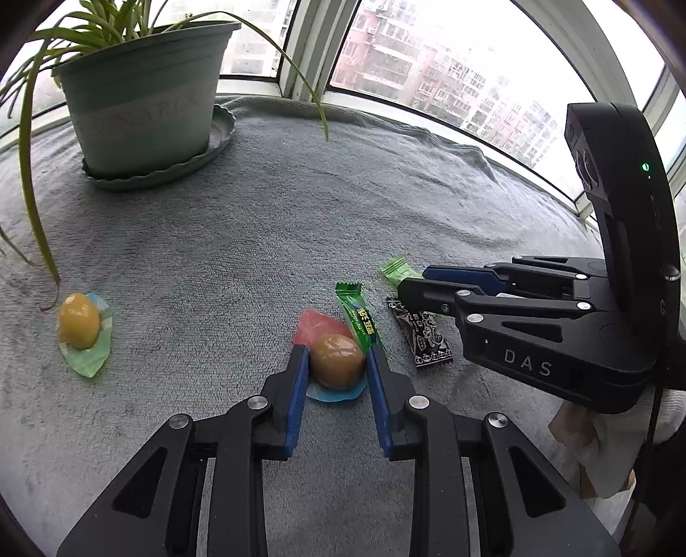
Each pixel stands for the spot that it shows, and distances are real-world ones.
Distance (the spot at 366,285, the spot at 275,171) ... 12.1 centimetres
Euclidean distance the spot at 309,250 to the spot at 255,311 ... 5.4 centimetres
the spot at 395,348 depth estimate ... 14.7 centimetres
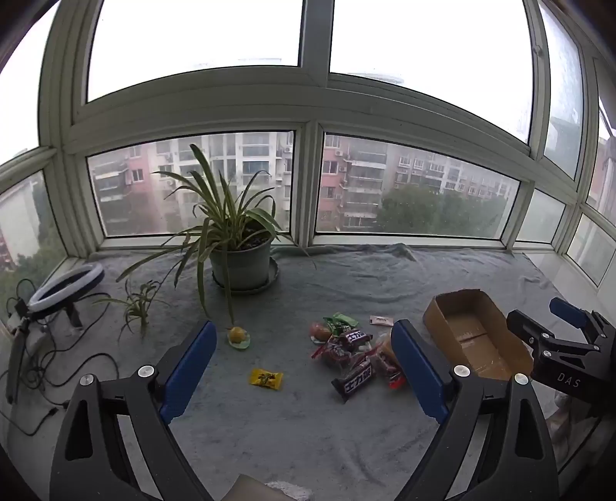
Distance (the spot at 120,182, the spot at 443,288) ... 94.8 centimetres
Euclidean distance the spot at 230,331 to the spot at 190,130 ... 44.9 centimetres
the spot at 190,340 depth estimate ... 8.8 centimetres
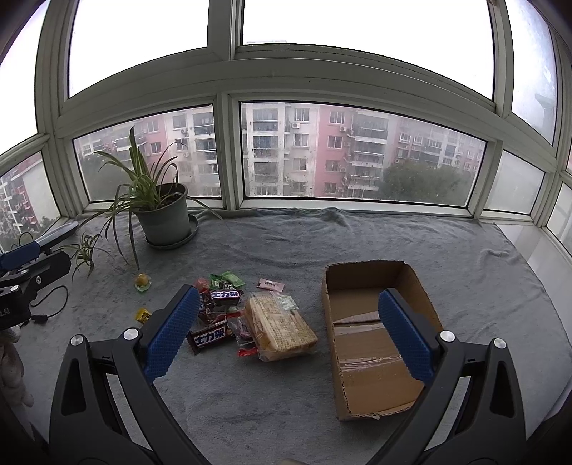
Distance (the spot at 399,366, the spot at 426,181) ... 59.2 centimetres
Euclidean distance the spot at 303,367 to the spot at 363,141 ... 56.2 centimetres
the spot at 363,141 depth estimate ... 56.1 centimetres
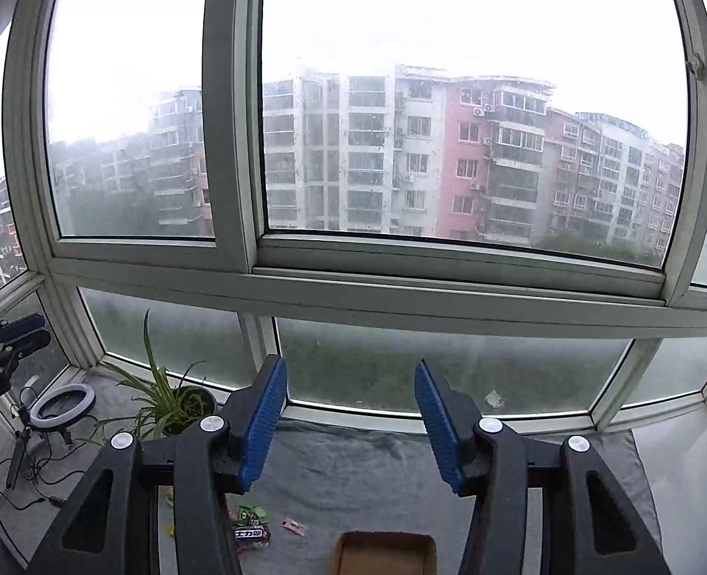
Distance (the spot at 289,444, the spot at 401,479) ... 27.3 centimetres
Euclidean distance the spot at 514,403 to the spot at 86,317 ... 127.1 centimetres
the spot at 289,444 depth estimate ... 66.7 centimetres
